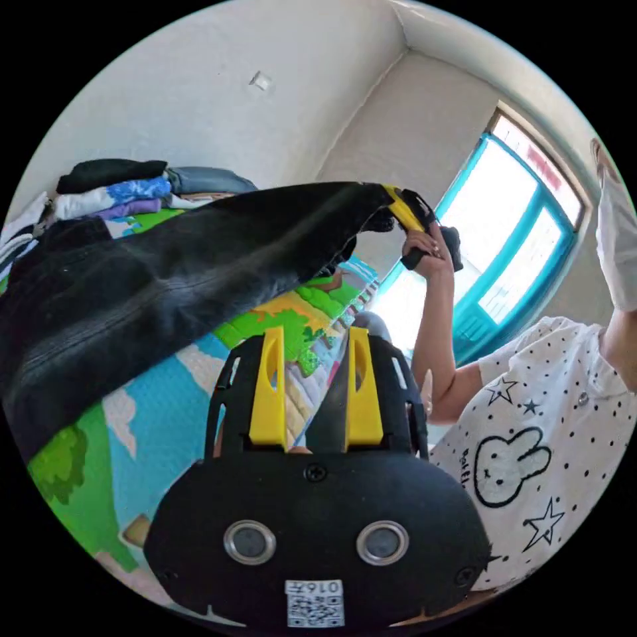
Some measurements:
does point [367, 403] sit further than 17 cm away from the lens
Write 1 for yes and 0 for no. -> 0
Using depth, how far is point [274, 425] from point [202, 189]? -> 80.3 cm.
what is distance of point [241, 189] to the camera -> 62.2 cm.
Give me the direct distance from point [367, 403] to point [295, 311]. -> 26.0 cm.
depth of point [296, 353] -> 26.0 cm.
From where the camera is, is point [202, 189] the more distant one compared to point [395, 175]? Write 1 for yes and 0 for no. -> 0
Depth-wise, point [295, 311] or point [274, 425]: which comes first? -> Point [274, 425].
